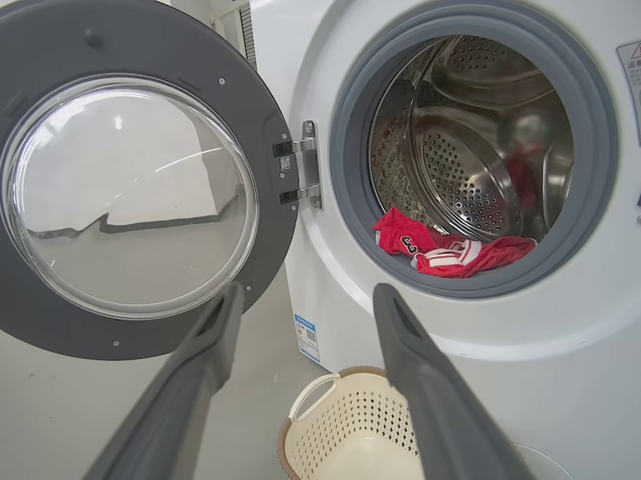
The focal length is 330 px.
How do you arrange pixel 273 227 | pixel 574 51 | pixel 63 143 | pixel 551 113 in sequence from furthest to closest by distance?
pixel 551 113
pixel 273 227
pixel 63 143
pixel 574 51

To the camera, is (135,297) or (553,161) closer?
(135,297)

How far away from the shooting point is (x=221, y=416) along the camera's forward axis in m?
0.640

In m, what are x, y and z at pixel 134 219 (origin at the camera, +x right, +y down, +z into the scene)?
(-0.233, -0.027, 0.395)

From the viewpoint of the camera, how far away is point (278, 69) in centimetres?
50.3

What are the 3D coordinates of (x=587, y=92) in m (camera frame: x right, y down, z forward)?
(0.220, -0.122, 0.286)

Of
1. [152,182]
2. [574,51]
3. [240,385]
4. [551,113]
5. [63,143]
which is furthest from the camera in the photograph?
[240,385]

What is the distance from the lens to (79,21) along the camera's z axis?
1.061 ft

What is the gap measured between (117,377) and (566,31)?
3.247 ft

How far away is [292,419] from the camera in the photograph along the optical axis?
1.512 ft

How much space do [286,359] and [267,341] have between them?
0.307ft

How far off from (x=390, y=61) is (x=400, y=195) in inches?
15.46

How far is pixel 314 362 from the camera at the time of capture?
2.527ft

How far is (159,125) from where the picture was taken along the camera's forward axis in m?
0.380

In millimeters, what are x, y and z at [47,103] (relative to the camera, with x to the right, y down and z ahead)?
(-281, -142, 320)

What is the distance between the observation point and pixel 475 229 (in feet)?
2.514

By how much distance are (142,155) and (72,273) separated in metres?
0.166

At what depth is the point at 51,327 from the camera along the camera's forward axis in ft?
1.208

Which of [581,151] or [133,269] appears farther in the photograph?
[133,269]

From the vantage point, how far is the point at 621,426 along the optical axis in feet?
1.069

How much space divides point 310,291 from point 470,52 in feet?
1.809

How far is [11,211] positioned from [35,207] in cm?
2.2

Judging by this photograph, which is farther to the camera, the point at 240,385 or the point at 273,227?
the point at 240,385
